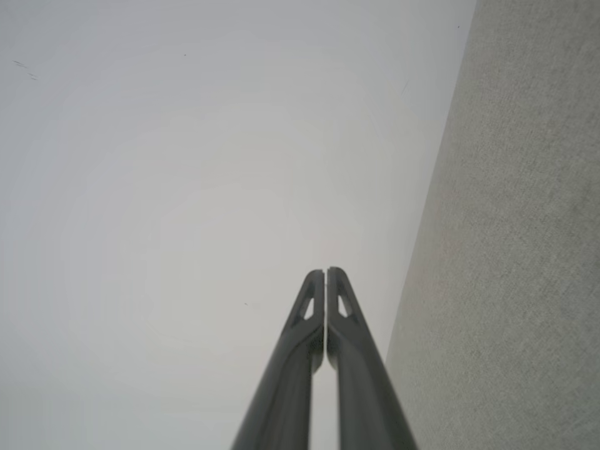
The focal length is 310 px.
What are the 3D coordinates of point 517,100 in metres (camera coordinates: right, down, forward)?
(0.154, -0.088, 0.205)

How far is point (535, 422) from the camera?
6.91 inches

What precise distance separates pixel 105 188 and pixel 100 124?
10.7cm

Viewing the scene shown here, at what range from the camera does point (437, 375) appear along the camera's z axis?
323 mm

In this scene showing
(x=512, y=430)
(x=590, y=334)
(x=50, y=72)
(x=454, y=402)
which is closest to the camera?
(x=590, y=334)

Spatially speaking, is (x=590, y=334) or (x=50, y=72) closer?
(x=590, y=334)

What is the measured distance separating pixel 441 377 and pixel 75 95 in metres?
0.62

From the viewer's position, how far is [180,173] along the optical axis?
0.53 metres

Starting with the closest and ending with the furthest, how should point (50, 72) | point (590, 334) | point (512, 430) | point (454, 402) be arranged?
point (590, 334) < point (512, 430) < point (454, 402) < point (50, 72)

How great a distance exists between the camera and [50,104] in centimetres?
47.1

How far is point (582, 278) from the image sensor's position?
0.15 metres

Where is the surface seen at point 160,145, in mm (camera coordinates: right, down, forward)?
(-222, -126, 504)

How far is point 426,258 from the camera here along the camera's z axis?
38.3cm

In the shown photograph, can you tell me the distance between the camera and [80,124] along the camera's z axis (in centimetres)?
48.5

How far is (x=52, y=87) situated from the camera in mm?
461

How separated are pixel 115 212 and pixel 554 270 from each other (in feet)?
2.00

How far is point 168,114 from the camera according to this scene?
0.48 metres

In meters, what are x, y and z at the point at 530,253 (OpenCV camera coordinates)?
(0.147, 0.018, 0.185)

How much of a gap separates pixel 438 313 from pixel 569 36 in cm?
26.1

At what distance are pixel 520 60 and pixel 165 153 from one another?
1.581ft

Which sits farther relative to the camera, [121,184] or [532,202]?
[121,184]

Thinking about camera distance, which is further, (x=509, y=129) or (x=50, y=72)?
(x=50, y=72)

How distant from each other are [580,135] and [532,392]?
15.4 cm
